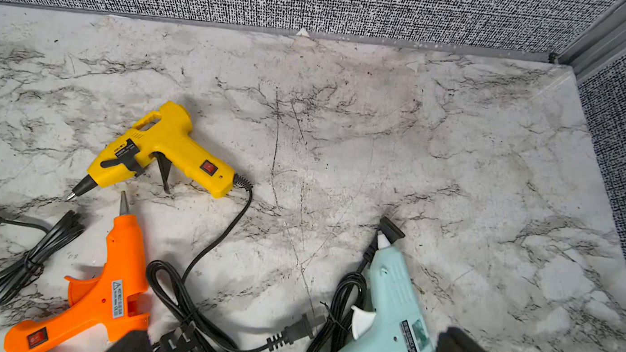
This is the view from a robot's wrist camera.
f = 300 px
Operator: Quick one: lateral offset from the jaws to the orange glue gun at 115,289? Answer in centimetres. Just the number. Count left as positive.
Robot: 15.8
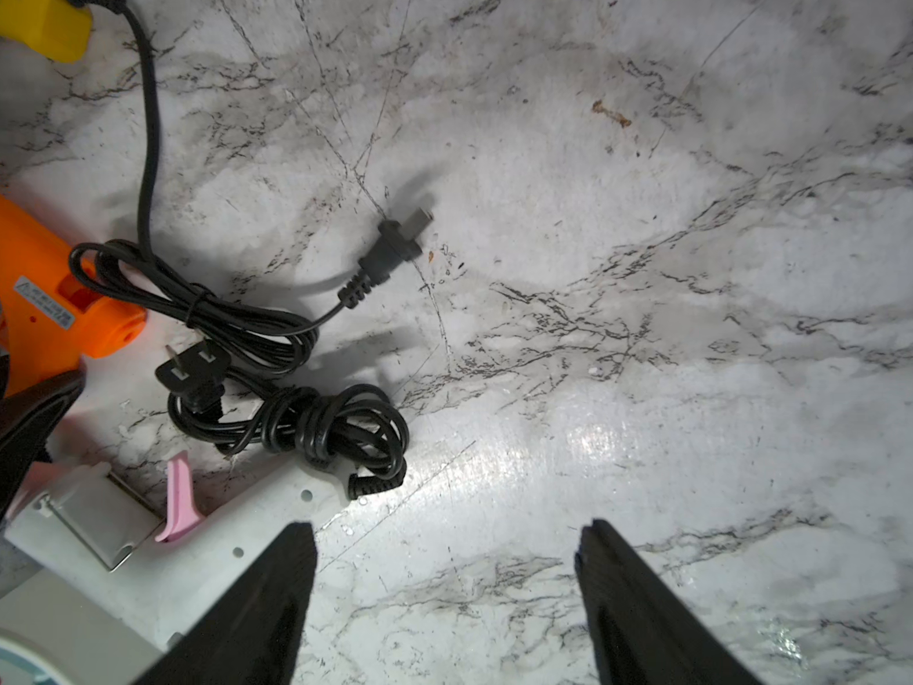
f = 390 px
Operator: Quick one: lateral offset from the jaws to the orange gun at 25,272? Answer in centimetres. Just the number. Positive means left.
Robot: 19.7
